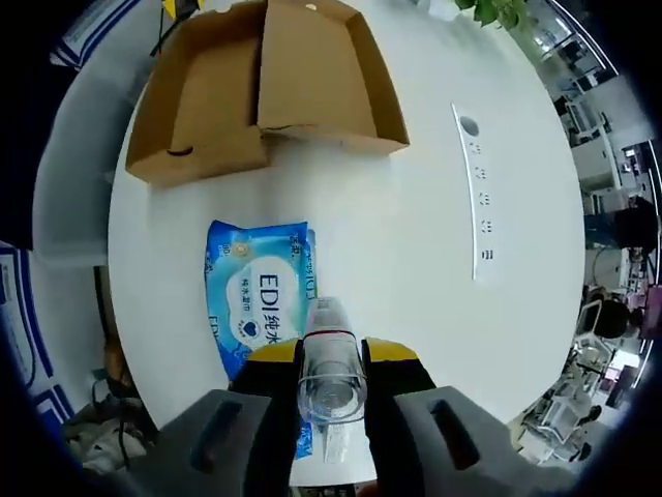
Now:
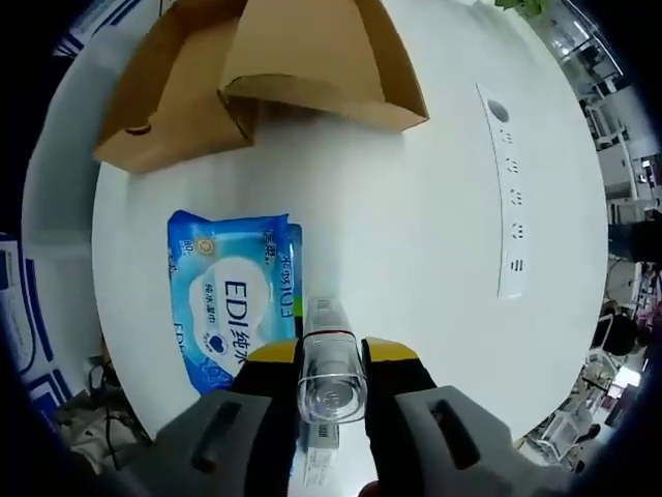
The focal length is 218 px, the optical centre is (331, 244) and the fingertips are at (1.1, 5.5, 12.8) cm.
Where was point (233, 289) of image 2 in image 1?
[266, 281]
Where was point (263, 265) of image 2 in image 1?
[290, 261]
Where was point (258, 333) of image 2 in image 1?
[287, 315]
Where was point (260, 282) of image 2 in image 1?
[288, 274]
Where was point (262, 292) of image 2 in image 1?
[290, 282]
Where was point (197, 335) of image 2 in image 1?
[232, 324]
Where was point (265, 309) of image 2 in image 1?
[293, 294]
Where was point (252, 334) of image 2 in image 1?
[282, 316]
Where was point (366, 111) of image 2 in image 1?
[361, 141]
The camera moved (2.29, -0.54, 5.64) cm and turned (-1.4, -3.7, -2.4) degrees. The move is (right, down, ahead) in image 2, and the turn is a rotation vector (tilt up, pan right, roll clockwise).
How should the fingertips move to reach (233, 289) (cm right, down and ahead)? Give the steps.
Same point in image 1: (266, 281)
Lens distortion: too large to triangulate
Depth ≈ 14.9 cm
Right of the camera ≈ -7.3 cm
Down from the camera ≈ 3.3 cm
Offset = (right, down, depth) - fingertips = (-7.3, 3.3, 14.9) - (1.1, 5.5, 12.8) = (-8.4, -2.2, 2.1) cm
Between the fingers? no
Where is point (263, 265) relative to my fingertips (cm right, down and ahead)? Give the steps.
Same point in image 1: (290, 261)
Lens distortion: small
Corrected for the turn = (290, 261) rotated by (1.4, 3.7, 2.4) degrees = (304, 254)
Parallax in x = 304 - 263 = 41 px
Pixels from centre = 304 - 331 = -27 px
Depth = (focal length × move right - pixels from centre × move ahead) / parallax = (218 × 2.29 - (-27) × 5.64) / 41 = (499.22 - (-152.28)) / 41 = 651.5 / 41 = 15.9 cm
Right of the camera ≈ -5.2 cm
Down from the camera ≈ 1.6 cm
Offset = (right, down, depth) - fingertips = (-5.2, 1.6, 15.9) - (1.1, 5.5, 12.8) = (-6.3, -3.9, 3.1) cm
Between the fingers? no
